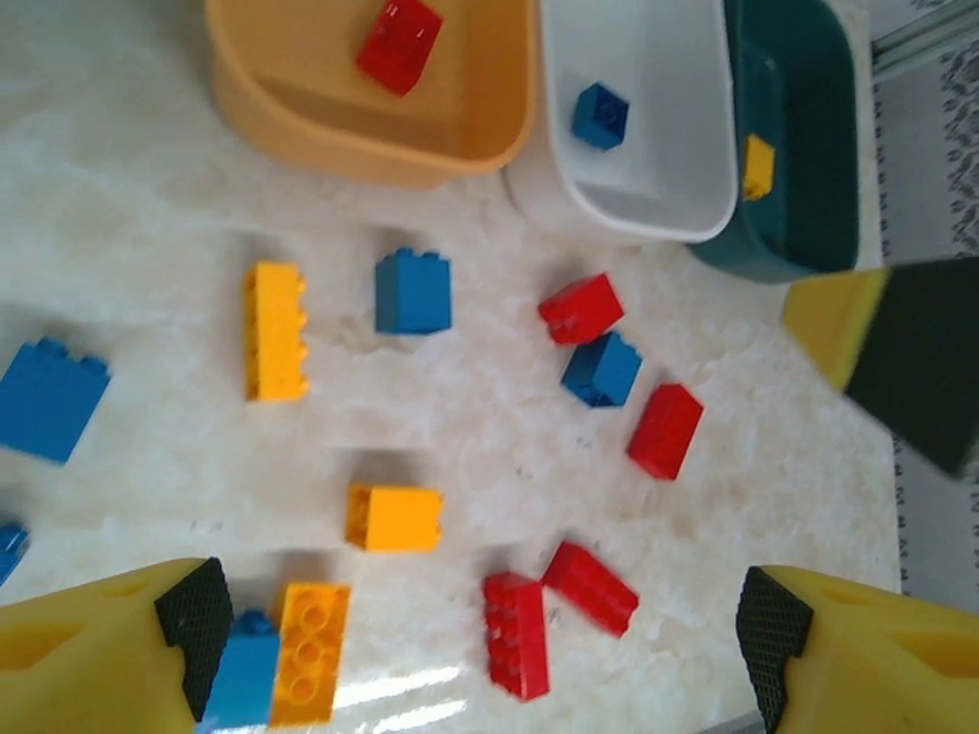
- Would shoving the yellow lego located at (x=273, y=283) leftward bring it closer to the middle of the picture?
(a) no
(b) yes
- a
- Reading the image from left to right, which do you come to first, the red lego located at (x=400, y=45) or the blue brick located at (x=603, y=367)?
(a) the red lego
(b) the blue brick
- a
- If a scanner moves across this frame left to right, which of the blue brick located at (x=603, y=367) or the yellow lego located at (x=273, y=283) gets scanned earlier?
(a) the blue brick
(b) the yellow lego
- b
- Reading the picture as a north-up map, is the red lego located at (x=400, y=45) further south than the blue brick located at (x=603, y=367)?
(a) no
(b) yes
- a
